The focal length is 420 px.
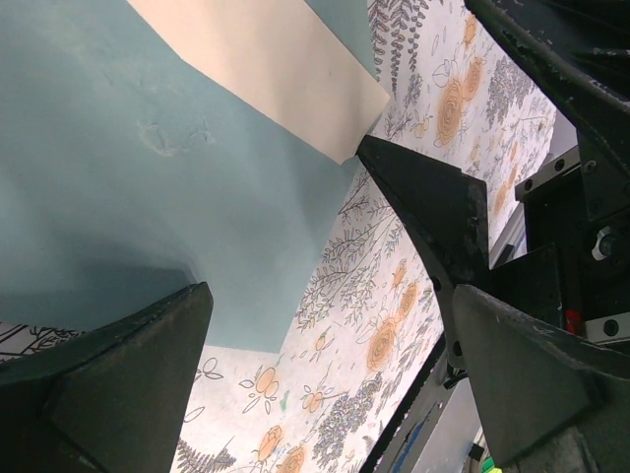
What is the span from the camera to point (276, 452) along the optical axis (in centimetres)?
23.0

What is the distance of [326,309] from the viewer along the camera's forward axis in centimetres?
23.1

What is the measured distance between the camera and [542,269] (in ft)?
0.58

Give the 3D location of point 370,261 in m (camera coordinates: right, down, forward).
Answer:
(0.034, 0.015, 0.257)

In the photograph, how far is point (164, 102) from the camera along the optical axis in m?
0.12

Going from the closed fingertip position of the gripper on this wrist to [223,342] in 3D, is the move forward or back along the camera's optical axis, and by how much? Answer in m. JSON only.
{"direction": "forward", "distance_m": 0.024}

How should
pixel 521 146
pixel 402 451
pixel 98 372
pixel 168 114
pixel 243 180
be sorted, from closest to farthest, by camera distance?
1. pixel 98 372
2. pixel 168 114
3. pixel 243 180
4. pixel 402 451
5. pixel 521 146

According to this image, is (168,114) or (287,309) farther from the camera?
(287,309)

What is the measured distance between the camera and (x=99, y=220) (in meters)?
0.12

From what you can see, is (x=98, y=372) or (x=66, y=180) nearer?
(x=98, y=372)

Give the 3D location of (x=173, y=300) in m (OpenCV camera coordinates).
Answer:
(-0.041, 0.018, 0.124)

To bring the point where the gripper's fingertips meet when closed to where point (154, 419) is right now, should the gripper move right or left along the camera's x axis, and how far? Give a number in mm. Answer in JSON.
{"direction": "left", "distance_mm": 45}

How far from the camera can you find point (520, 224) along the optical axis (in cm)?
58.4

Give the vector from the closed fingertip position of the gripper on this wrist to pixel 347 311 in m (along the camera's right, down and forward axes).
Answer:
(0.015, 0.025, 0.102)

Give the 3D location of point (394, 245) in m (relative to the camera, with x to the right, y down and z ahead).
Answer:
(0.052, 0.006, 0.277)

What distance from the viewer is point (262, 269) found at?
0.18 metres

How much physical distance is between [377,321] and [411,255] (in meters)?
0.06

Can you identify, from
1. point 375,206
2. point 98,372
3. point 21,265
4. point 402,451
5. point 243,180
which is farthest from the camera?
point 402,451

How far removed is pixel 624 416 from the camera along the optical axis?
59 mm

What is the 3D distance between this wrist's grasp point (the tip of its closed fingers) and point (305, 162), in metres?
0.06

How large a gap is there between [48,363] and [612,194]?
0.18 m

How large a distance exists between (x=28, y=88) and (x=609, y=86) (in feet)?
0.51

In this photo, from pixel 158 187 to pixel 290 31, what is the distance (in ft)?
0.25

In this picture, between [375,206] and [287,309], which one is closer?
[287,309]

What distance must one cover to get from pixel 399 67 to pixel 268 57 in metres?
0.10

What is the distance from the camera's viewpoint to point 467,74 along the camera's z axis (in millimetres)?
296

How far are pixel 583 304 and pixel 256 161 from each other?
141 millimetres
